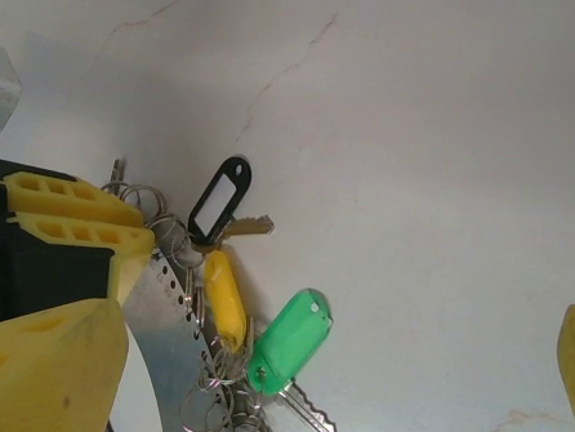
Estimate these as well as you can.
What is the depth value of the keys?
approx. 8.0 inches

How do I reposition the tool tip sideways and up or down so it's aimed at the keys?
left by 0.8 inches and down by 3.5 inches

